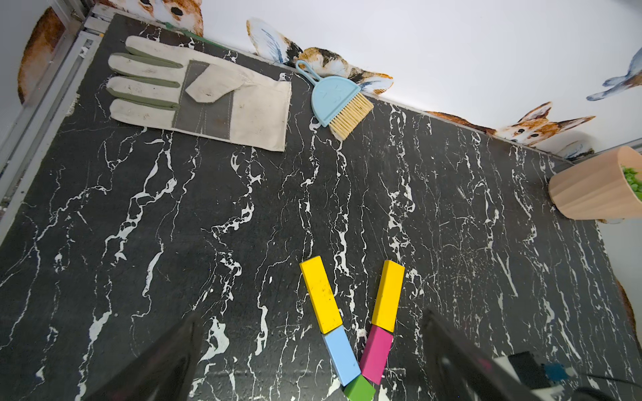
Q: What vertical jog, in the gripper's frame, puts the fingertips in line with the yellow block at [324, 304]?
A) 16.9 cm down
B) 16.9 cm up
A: A
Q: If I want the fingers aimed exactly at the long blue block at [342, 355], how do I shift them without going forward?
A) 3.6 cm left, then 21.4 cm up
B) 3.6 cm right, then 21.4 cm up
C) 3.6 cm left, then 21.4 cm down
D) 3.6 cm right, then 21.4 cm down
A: D
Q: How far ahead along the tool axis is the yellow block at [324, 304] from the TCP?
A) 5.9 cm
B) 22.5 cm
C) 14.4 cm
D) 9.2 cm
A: C
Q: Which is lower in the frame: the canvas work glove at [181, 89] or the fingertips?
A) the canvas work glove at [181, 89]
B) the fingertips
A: B
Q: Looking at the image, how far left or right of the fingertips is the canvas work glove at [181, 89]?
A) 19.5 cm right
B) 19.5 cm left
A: B
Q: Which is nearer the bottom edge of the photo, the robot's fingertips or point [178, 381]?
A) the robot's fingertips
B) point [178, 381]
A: B
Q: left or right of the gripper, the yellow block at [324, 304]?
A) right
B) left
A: A
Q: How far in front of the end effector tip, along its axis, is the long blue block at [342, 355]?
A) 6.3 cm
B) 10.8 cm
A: B
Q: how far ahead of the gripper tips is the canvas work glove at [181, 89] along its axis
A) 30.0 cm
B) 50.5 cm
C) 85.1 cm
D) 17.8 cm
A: A
